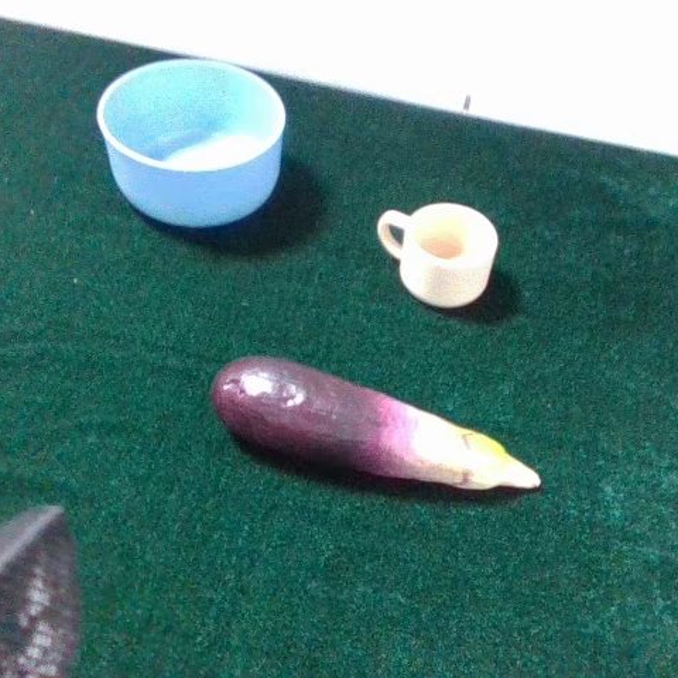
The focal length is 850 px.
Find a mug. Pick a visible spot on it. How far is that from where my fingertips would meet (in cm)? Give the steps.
Where the fingertips would meet: at (405, 562), depth ~ 12.0 cm
Mug: at (447, 250), depth ~ 53.8 cm
Forward = object depth - fingertip depth = 53.8 - 12.0 = 41.8 cm
Right of the fingertips ~ 4.2 cm
Down from the fingertips ~ -9.0 cm
Total distance = sqrt(forward**2 + right**2 + down**2) = sqrt(41.8**2 + 4.2**2 + (-9.0)**2) = 43.0 cm
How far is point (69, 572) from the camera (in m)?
0.117
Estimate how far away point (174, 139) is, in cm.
60.5
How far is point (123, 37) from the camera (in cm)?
70.6
